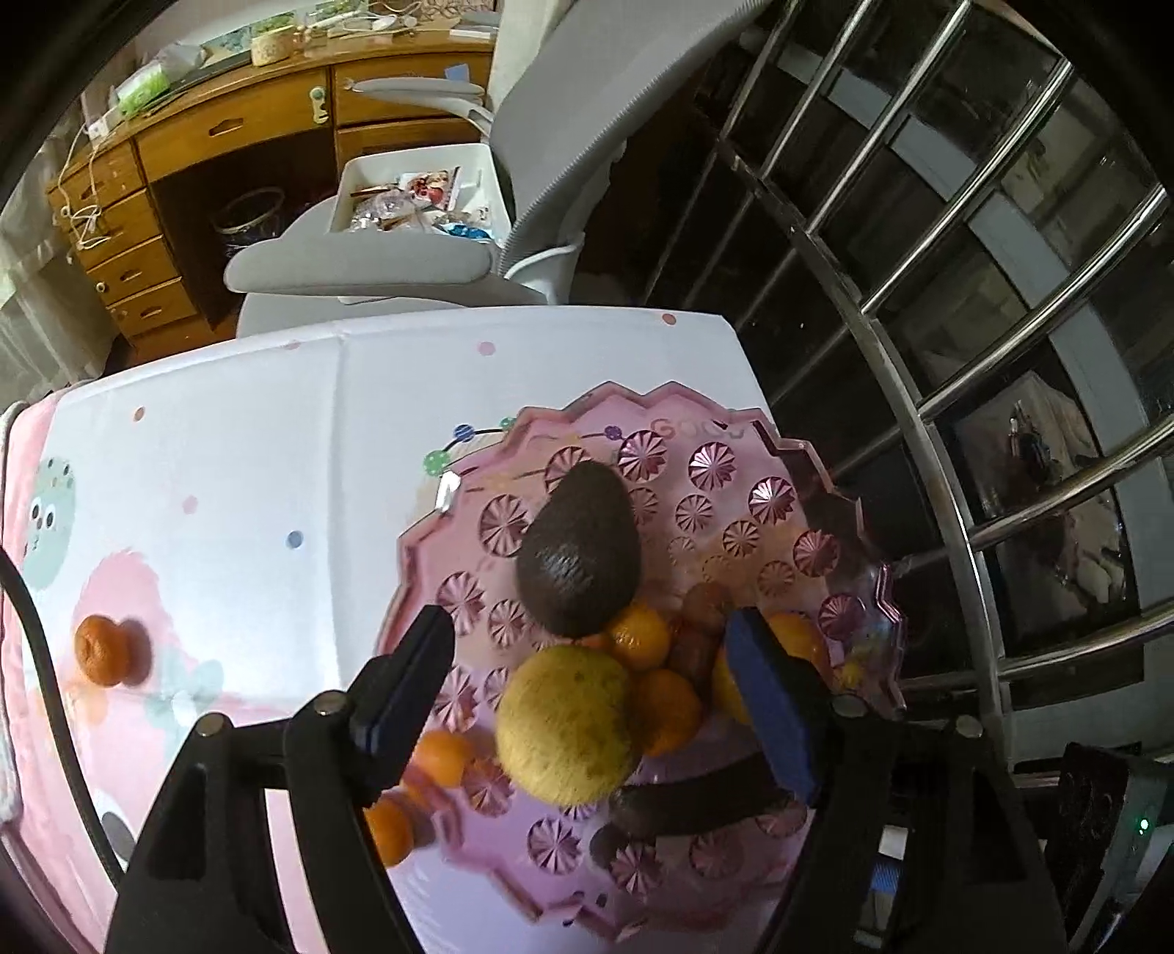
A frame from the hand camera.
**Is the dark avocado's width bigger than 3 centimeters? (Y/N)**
Y.

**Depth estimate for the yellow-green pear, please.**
15.2 centimeters.

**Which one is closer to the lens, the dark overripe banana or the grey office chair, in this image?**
The dark overripe banana.

